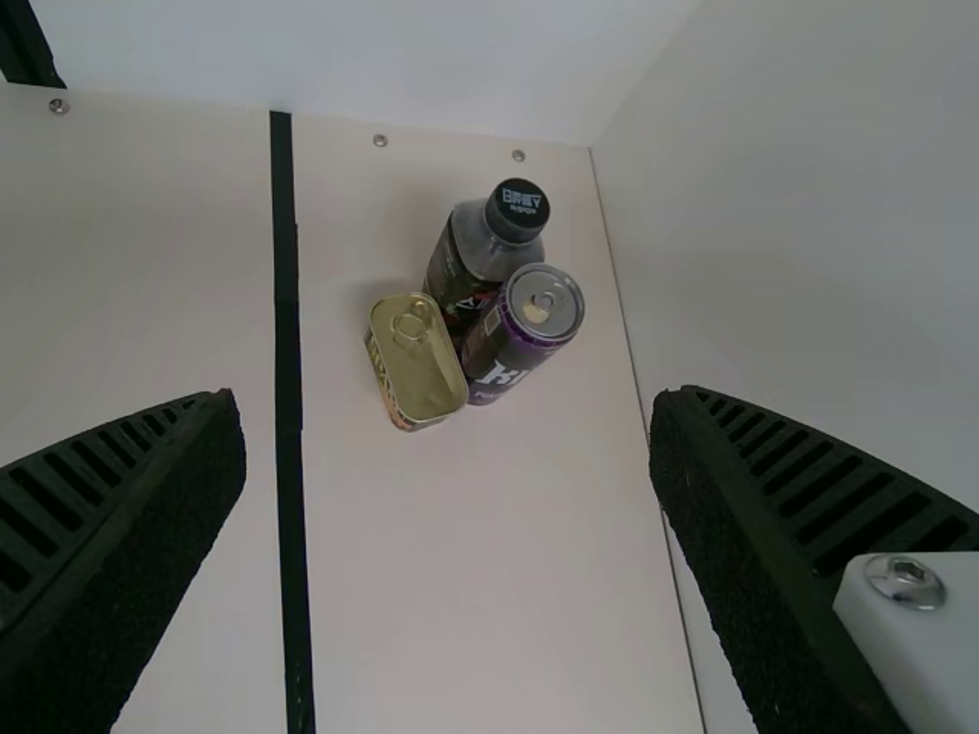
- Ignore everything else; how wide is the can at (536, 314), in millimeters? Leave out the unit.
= 49
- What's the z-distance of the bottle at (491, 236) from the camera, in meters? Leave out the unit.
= 0.399
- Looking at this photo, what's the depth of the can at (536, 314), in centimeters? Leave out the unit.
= 38.1
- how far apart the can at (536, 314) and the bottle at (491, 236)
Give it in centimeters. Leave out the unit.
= 6.3
